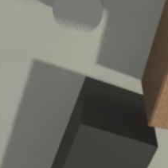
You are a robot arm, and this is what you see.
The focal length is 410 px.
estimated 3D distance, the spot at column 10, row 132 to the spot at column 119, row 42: 0.07 m
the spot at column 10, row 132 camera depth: 0.20 m
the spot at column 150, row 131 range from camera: 0.16 m
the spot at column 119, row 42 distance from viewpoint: 0.17 m
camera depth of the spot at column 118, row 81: 0.18 m
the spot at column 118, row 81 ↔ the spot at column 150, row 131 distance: 0.03 m
